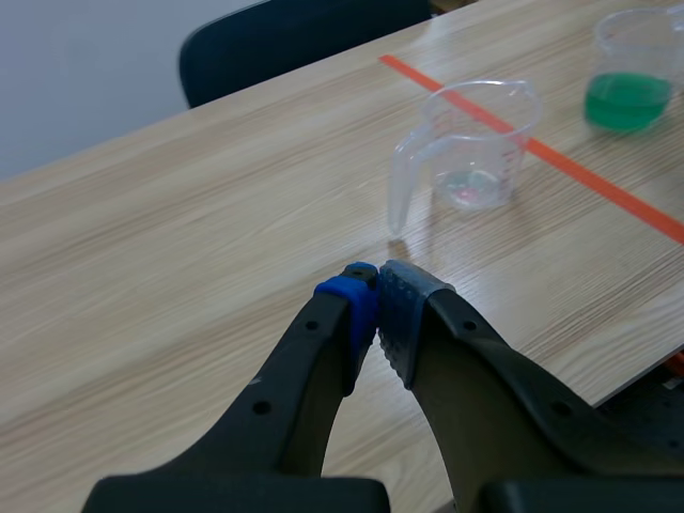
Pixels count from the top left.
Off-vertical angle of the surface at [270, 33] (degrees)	37
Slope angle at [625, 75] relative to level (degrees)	89
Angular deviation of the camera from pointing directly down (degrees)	43
